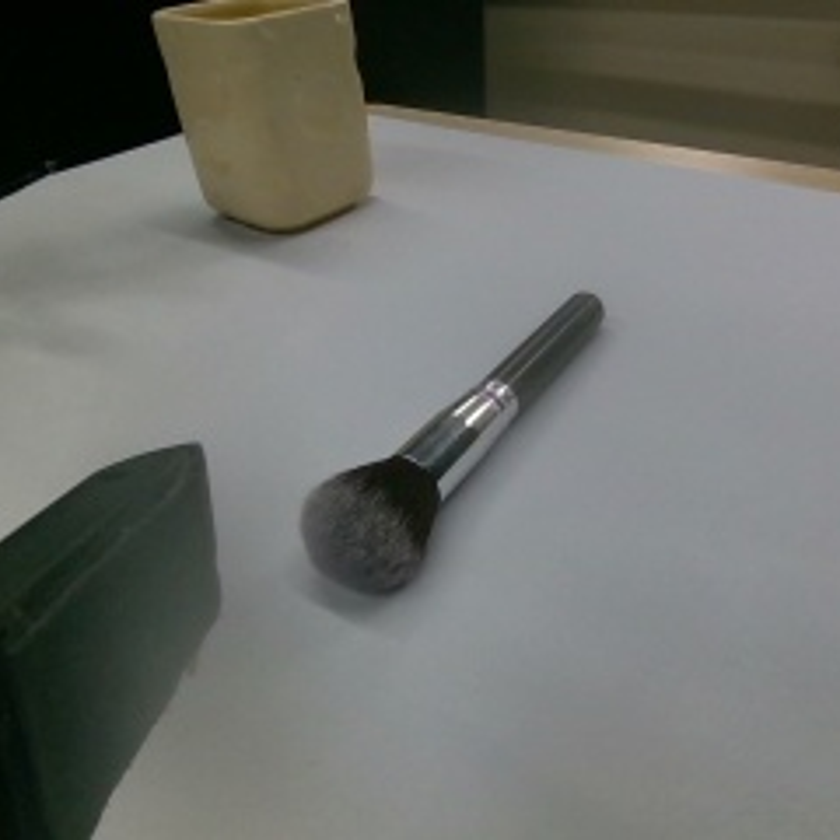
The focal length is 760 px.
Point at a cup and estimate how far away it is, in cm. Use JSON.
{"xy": [260, 54], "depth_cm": 36.6}
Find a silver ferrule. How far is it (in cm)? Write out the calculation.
Location: (453, 442)
Endpoints: (446, 413), (486, 453)
Size in pixels = √((486 − 446)² + (453 − 413)²) = 57 px
Actual size ≈ 1.8 cm
Distance from the camera = focal length × actual size ÷ size in pixels = 760 × 1.8 ÷ 57 = 24.0 cm
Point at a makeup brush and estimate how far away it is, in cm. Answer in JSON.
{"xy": [369, 512], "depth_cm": 19.9}
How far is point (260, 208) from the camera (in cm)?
40.9
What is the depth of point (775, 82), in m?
1.412
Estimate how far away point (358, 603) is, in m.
0.205
